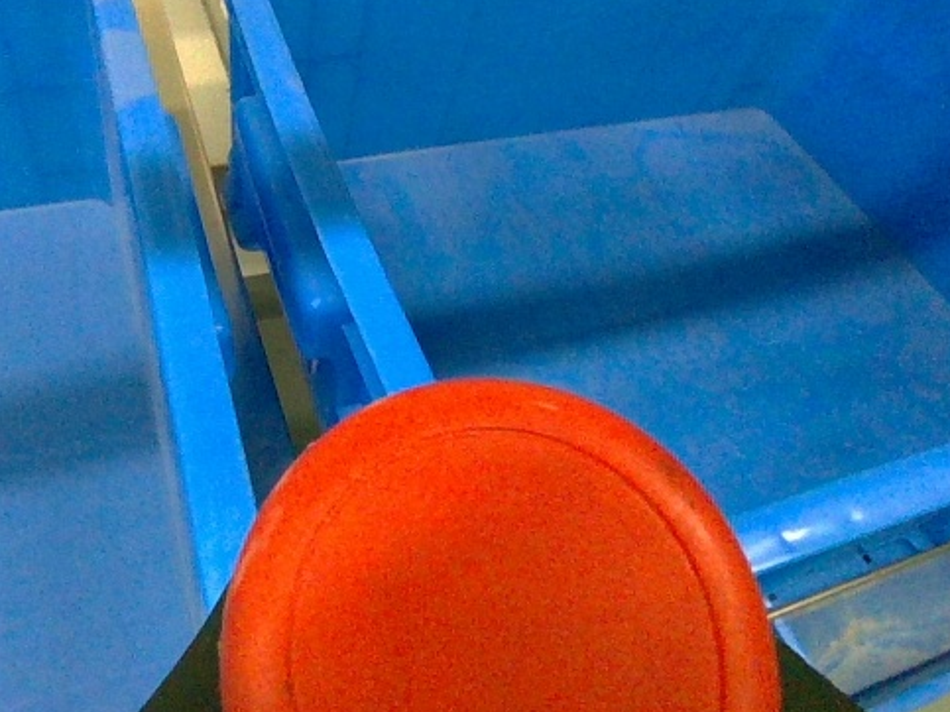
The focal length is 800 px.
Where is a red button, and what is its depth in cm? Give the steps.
Position in the image: (496, 577)
Endpoints: (240, 561), (748, 561)
Apparent span = 748 - 240 = 508 px
True span: about 4.3 cm
Distance from the camera = focal length * true span / apparent span = 800 * 4.3 / 508 = 6.8 cm
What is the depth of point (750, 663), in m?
0.06
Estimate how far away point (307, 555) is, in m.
0.07
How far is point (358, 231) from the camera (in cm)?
24.4
